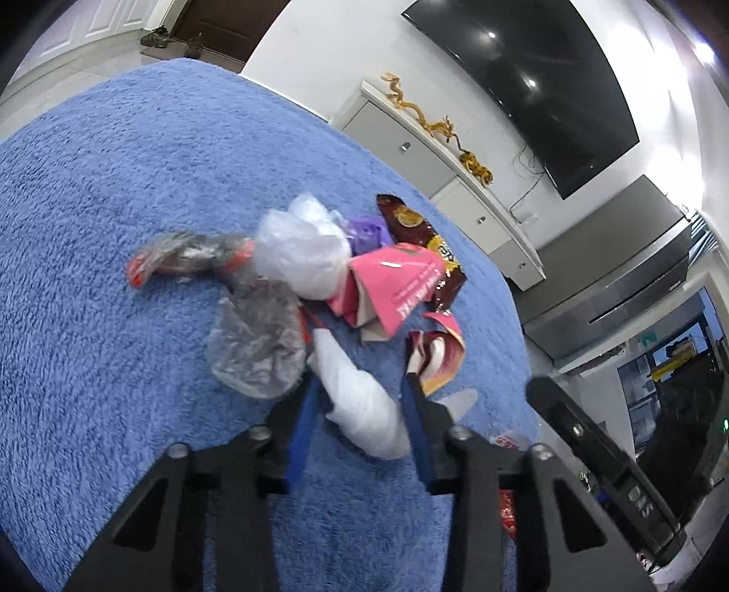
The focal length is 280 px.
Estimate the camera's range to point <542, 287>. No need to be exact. Close to 74 in.
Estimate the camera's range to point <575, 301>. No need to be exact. Close to 63 in.
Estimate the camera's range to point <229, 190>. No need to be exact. Close to 6 in.
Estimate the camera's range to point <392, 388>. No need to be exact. Close to 6 in.
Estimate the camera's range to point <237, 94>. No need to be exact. Close to 8 in.
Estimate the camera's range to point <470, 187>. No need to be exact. Close to 52 in.
